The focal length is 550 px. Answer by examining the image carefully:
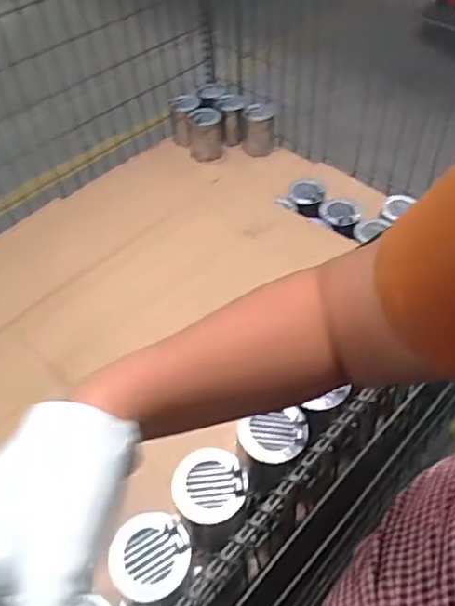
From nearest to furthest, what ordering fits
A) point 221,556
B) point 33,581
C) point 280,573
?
point 33,581 → point 221,556 → point 280,573

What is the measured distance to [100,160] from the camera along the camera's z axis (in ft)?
4.757

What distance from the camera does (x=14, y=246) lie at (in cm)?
132.5

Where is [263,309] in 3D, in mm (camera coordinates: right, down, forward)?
(23, 4, 343)

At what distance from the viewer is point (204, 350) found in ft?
1.024

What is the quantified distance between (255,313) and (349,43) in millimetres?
1325

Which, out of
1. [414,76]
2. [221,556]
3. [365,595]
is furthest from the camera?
[414,76]

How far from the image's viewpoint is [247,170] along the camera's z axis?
4.565 ft

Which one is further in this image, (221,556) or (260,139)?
(260,139)

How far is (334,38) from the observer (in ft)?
4.509

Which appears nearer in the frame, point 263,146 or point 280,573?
point 280,573

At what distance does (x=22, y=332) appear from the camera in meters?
0.924

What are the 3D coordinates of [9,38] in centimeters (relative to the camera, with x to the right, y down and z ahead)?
(-45.4, -55.3, 111.4)

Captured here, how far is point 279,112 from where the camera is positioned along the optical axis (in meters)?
1.438

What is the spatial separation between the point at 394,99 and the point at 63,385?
1114 millimetres

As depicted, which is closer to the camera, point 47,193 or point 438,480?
point 438,480

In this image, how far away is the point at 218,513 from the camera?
2.138ft

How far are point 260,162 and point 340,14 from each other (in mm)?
435

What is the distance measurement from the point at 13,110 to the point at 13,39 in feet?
0.496

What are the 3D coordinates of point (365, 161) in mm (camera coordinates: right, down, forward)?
(344, -357, 1361)

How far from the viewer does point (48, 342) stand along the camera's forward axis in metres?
0.932

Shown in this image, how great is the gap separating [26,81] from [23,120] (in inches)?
4.02

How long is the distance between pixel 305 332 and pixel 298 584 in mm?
639
